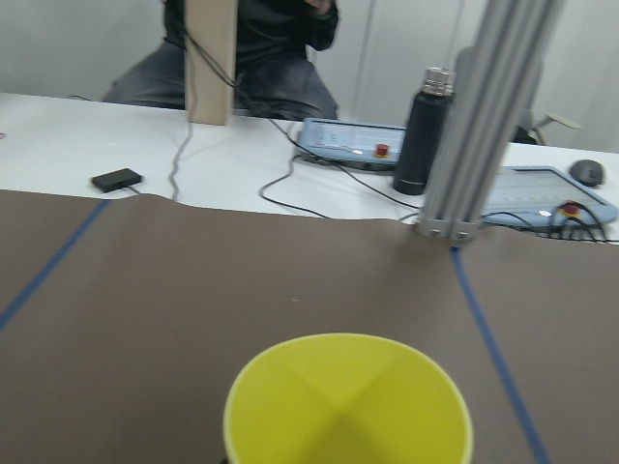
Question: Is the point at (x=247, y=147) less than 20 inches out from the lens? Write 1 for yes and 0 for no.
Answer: 0

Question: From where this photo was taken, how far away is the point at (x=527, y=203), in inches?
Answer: 31 inches

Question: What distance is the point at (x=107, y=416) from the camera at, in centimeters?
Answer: 29 centimeters

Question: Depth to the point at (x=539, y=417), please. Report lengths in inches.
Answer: 13 inches

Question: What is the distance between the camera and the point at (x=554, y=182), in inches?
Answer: 34 inches

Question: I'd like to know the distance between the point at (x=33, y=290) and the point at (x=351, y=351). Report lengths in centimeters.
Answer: 33 centimeters

